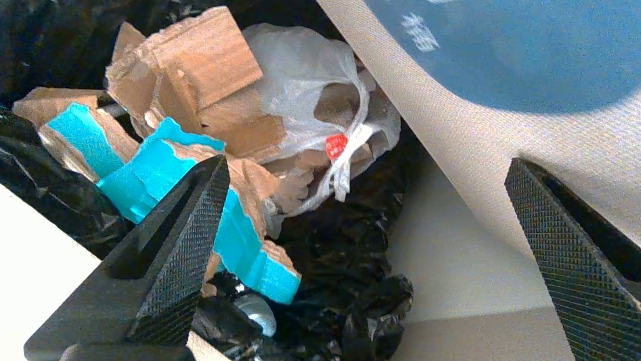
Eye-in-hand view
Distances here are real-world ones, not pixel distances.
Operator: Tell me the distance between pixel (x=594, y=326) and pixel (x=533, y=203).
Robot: Roughly 4.0 cm.
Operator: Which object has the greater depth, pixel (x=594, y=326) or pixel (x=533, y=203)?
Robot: Pixel (x=533, y=203).
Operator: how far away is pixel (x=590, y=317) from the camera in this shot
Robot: Roughly 8.3 cm.
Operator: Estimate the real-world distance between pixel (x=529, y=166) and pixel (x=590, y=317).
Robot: Roughly 5.2 cm.
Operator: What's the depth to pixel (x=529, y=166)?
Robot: Roughly 11.9 cm.
